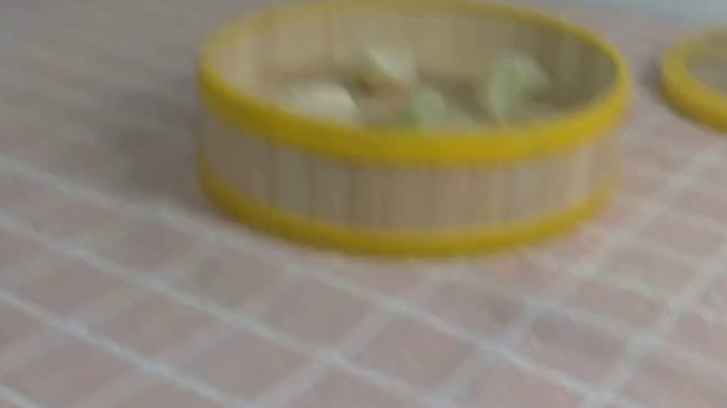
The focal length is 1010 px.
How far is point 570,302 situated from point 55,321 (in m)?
0.210

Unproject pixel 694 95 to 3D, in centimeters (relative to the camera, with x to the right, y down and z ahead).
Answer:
(19.9, -6.6, 59.4)

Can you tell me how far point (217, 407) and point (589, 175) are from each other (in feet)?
0.657

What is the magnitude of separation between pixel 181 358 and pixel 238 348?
21 millimetres

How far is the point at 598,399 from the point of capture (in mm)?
374

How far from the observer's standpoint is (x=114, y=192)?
0.519 m

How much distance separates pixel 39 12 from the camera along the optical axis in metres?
0.756

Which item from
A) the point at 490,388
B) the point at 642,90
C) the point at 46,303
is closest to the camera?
the point at 490,388

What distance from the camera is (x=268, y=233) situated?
47.9 centimetres

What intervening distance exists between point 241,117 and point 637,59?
1.164 feet

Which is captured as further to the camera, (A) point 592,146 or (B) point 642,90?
(B) point 642,90

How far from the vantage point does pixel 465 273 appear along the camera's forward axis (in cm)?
45.2

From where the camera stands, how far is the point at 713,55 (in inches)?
24.94

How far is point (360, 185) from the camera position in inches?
17.27

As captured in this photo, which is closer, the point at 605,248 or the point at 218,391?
the point at 218,391

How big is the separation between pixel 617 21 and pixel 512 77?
242mm

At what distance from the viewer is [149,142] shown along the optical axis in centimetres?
56.9

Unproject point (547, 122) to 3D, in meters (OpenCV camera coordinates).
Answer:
(0.078, -0.035, 0.427)

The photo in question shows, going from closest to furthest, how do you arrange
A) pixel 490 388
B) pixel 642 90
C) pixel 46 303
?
pixel 490 388, pixel 46 303, pixel 642 90

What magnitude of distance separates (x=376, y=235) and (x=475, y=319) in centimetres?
6.3

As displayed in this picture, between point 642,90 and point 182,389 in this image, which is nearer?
point 182,389

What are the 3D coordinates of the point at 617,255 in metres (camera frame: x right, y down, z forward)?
(0.119, 0.025, 0.466)

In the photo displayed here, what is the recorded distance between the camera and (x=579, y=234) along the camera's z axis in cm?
48.2
